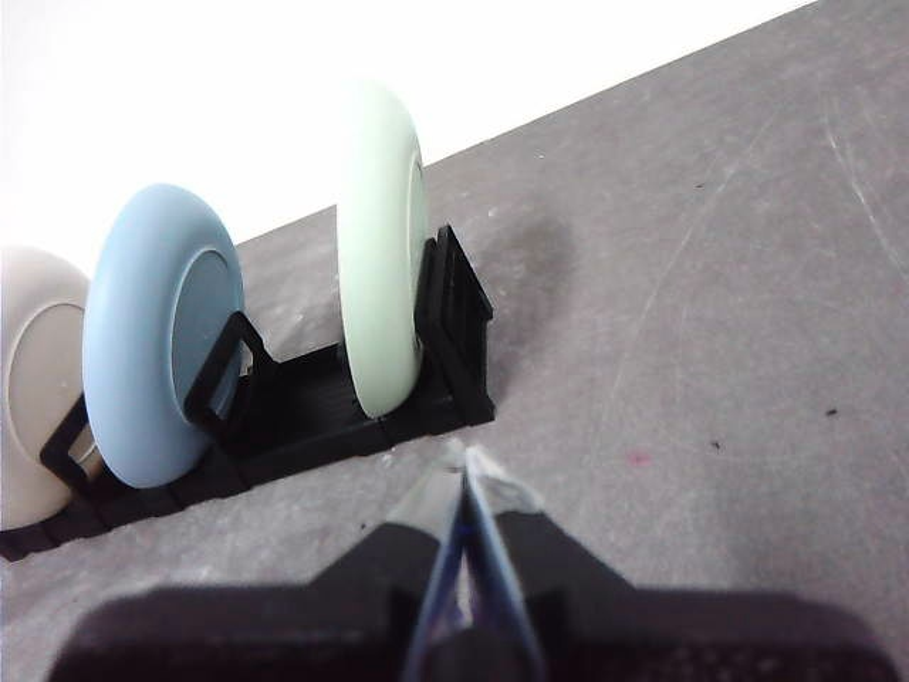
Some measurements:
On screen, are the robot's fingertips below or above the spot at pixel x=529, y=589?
above
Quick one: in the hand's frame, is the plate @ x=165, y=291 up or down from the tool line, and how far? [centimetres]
3.4 down
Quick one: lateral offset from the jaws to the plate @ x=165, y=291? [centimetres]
16.9 to the left
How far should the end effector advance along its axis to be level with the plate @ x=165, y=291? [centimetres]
23.4
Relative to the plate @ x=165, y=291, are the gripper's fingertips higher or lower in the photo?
lower
